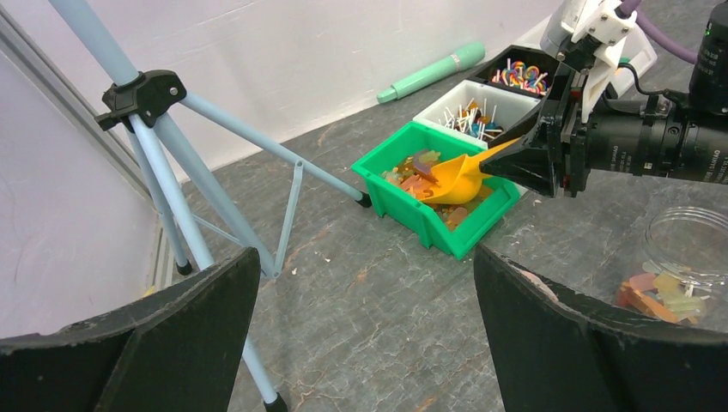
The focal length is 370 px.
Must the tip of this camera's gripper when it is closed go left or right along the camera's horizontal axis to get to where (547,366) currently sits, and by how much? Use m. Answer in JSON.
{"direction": "right", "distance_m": 0.044}

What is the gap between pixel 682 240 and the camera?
394mm

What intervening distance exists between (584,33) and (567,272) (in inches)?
10.43

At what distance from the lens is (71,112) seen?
590 millimetres

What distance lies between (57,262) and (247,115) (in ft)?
1.25

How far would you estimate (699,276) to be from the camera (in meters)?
0.31

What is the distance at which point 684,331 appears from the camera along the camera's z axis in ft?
0.21

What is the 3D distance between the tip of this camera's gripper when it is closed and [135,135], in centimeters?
24.5

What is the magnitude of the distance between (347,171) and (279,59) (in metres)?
0.24

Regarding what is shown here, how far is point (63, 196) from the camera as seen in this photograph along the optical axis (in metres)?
0.51

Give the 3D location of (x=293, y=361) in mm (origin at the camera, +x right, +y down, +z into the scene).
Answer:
(-85, 172, 412)

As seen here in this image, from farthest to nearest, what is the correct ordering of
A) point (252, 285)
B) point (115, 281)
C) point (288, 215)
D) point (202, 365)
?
point (115, 281)
point (288, 215)
point (252, 285)
point (202, 365)

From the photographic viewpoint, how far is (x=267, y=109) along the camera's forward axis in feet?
2.33

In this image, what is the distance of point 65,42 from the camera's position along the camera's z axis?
55.5 centimetres

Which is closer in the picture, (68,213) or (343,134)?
(68,213)

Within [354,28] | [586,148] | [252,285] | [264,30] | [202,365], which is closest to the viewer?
[202,365]

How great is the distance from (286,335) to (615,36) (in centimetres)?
41.5

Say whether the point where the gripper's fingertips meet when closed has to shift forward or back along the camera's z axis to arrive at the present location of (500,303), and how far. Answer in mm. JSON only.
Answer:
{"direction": "back", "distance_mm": 32}

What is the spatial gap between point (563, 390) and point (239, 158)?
2.379 ft

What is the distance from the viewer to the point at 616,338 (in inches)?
2.48

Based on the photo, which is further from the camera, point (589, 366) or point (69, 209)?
point (69, 209)

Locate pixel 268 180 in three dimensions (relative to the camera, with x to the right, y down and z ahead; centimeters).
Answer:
(-18.0, -4.7, 65.6)

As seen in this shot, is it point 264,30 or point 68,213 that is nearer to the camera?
point 68,213

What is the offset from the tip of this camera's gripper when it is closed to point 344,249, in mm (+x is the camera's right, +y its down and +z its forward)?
(-32, 38, 355)

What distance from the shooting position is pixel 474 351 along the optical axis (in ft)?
1.22

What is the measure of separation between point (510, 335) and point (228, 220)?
341 mm

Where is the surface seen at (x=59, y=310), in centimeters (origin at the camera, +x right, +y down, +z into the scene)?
(-36.8, 12.2, 43.5)
